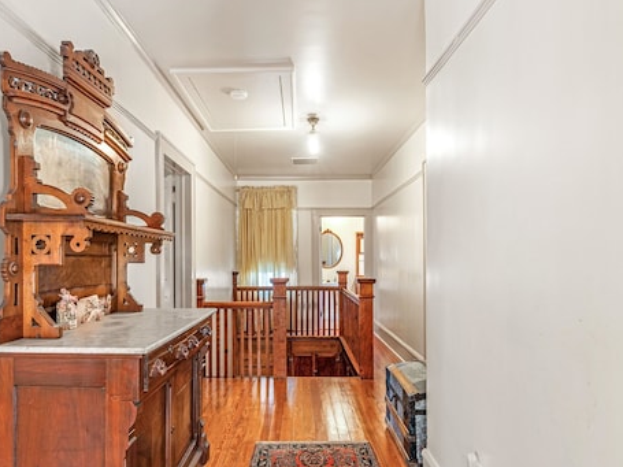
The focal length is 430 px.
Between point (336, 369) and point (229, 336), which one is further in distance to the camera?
point (336, 369)

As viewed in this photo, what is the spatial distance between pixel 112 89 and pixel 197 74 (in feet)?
3.69

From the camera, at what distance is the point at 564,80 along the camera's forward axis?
3.84ft

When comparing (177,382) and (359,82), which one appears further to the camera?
(359,82)

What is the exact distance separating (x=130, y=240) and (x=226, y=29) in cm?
150

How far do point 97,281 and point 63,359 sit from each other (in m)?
0.79

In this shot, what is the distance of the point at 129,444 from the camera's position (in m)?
1.43

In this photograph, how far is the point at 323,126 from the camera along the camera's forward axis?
4947mm

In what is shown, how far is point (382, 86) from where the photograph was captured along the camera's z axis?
12.7 feet

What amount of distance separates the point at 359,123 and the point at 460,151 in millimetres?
3126

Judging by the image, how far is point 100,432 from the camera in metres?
1.42

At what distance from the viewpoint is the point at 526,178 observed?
135 cm

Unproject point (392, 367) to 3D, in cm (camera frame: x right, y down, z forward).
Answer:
(59, 99, 315)

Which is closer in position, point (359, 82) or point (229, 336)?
point (359, 82)

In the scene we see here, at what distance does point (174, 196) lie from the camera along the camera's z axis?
171 inches

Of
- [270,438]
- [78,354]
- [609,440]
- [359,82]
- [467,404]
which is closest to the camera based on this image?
[609,440]

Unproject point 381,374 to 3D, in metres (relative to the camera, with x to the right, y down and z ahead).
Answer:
(0.76, 1.57, 4.74)

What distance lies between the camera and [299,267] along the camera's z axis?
7.71 meters

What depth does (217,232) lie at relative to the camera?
19.4 ft

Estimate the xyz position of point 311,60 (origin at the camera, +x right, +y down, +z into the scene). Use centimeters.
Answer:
(-1, -129, 332)

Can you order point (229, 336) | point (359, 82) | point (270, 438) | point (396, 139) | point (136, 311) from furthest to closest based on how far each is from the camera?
1. point (396, 139)
2. point (229, 336)
3. point (359, 82)
4. point (270, 438)
5. point (136, 311)

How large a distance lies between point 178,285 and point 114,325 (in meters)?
2.40

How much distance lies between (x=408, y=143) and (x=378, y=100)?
131cm
